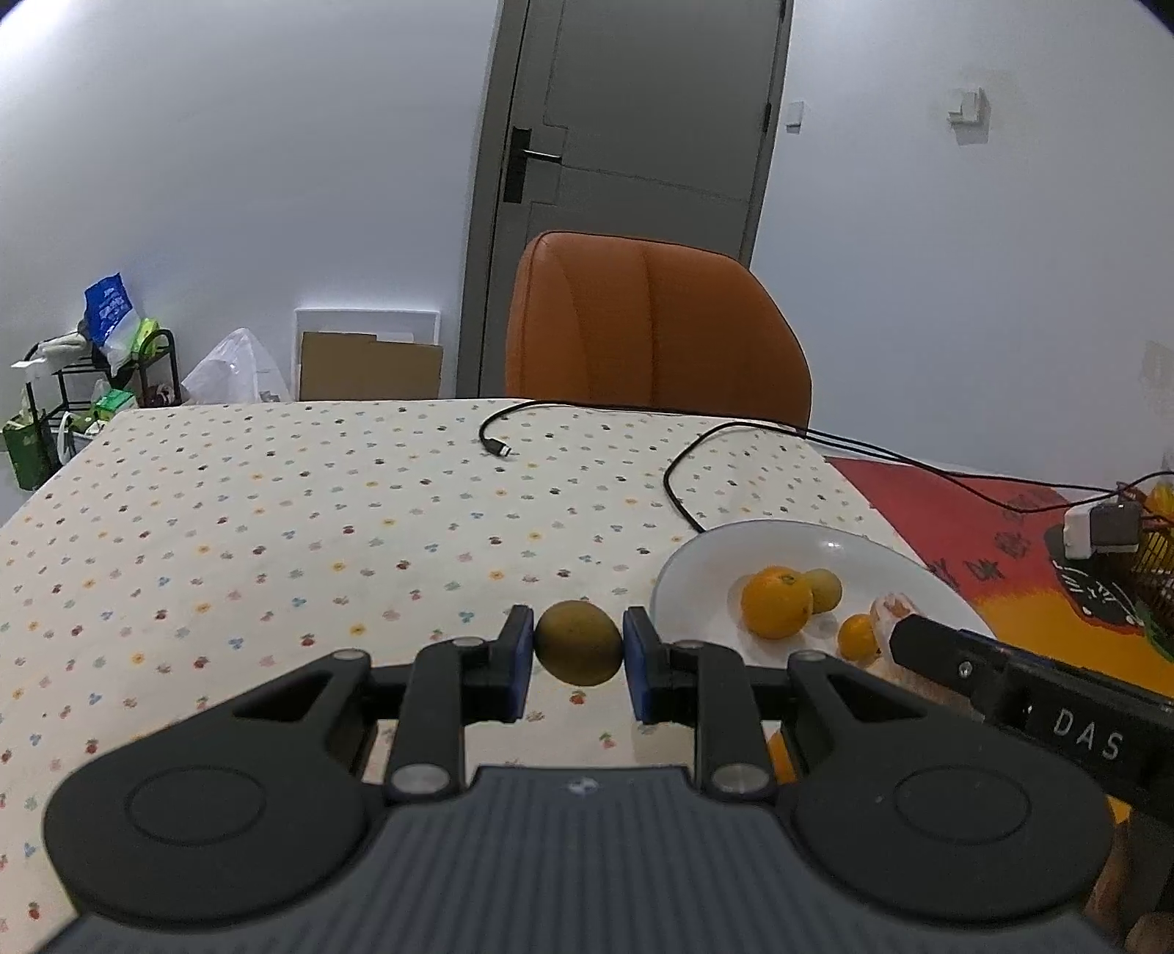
**Which is the smaller object in reality, the round yellow-green fruit @ (x=577, y=637) or the large orange @ (x=776, y=597)?
A. the round yellow-green fruit B. the large orange**
A

**The round yellow-green fruit @ (x=577, y=637) is the destination. Which way should the large orange @ (x=776, y=597) be pushed: left or right?
A. right B. left**
B

**From the camera's point of view, does the round yellow-green fruit @ (x=577, y=637) need to move closer or farther to get to the white plate @ (x=703, y=577)?
A. closer B. farther**
B

**Relative to the round yellow-green fruit @ (x=577, y=637), is the large orange @ (x=776, y=597) farther from or closer to the camera?
A. farther B. closer**
A

